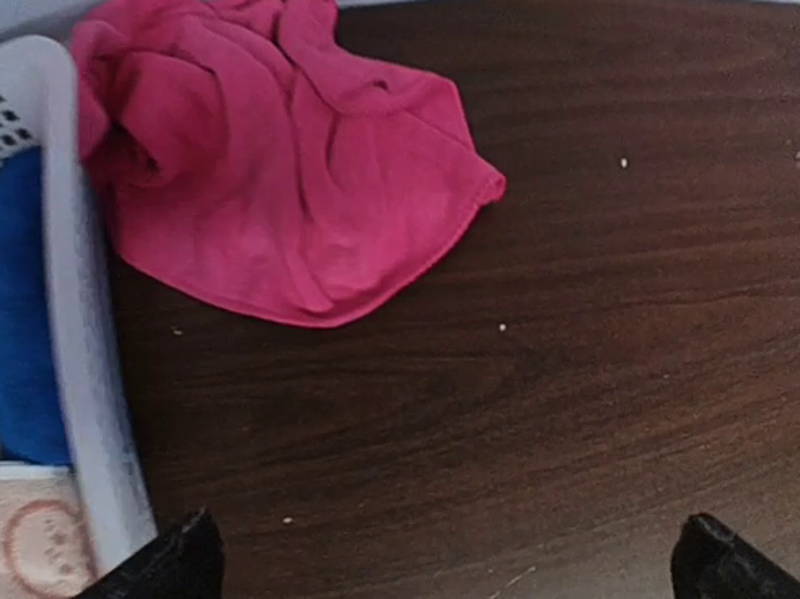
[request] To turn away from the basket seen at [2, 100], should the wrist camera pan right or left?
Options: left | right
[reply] right
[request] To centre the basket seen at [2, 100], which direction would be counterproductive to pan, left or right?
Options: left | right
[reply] right
